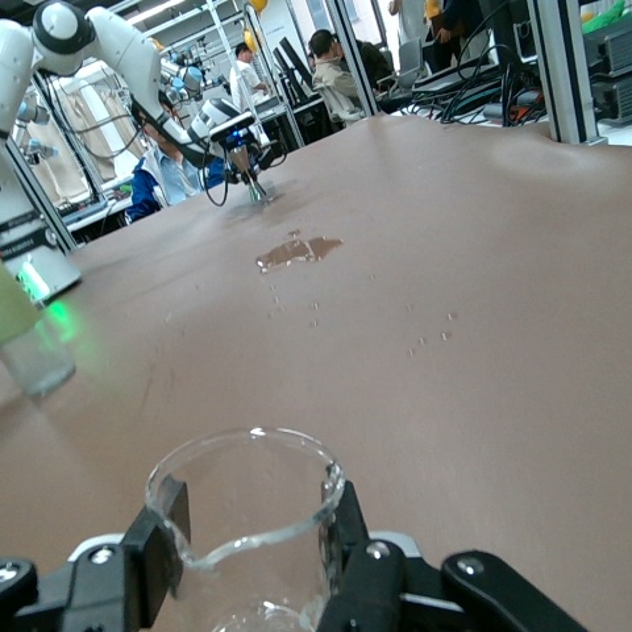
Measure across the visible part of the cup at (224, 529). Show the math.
Physical size ≈ 4.2 cm
Endpoints: (166, 529), (328, 529)
Size in pixels = 328 − 166 = 162 px
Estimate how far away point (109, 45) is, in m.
1.107
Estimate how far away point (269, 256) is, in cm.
79.9
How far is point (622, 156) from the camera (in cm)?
58.3
